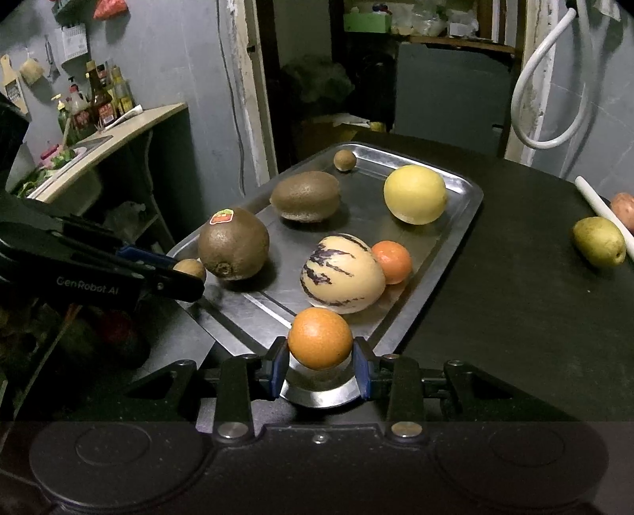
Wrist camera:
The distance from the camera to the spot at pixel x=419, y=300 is 20 centimeters.
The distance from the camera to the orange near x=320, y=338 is 14 centimeters.
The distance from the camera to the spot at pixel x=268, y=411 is 17 centimeters.
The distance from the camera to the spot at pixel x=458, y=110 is 85 centimeters.
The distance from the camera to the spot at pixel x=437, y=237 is 26 centimeters.
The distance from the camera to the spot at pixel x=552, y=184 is 33 centimeters.
